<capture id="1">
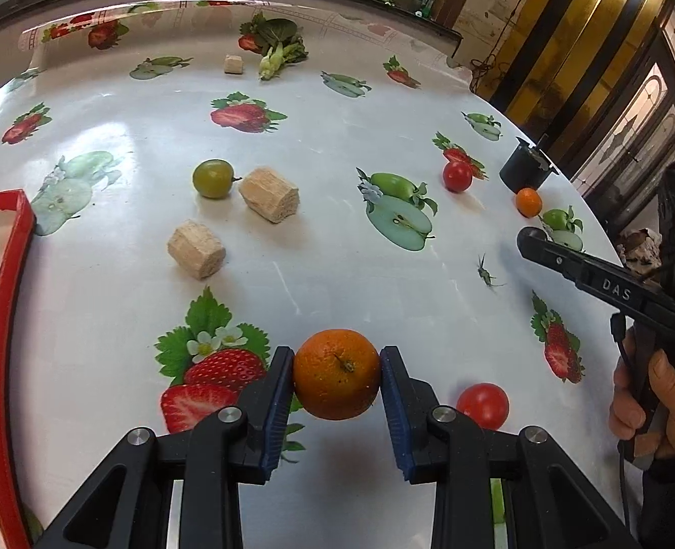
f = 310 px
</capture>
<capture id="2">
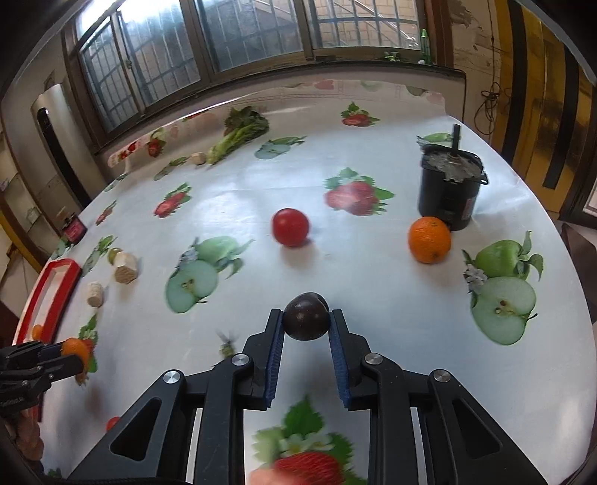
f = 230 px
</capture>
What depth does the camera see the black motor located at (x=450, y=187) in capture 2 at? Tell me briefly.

It's about 14.8 cm away.

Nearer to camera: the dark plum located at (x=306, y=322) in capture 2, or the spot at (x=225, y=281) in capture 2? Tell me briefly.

the dark plum located at (x=306, y=322) in capture 2

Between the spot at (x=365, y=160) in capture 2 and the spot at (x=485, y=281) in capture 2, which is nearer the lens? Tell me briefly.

The spot at (x=485, y=281) in capture 2 is closer to the camera.

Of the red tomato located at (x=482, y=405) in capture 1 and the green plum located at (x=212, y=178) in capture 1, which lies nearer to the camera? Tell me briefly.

Closer: the red tomato

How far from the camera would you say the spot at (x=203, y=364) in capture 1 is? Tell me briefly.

13.6 cm.

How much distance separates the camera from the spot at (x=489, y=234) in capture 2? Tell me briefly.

15.9 cm, roughly.

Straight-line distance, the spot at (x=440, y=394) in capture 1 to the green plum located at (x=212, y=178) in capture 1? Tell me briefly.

Best guess: 19.0 cm.

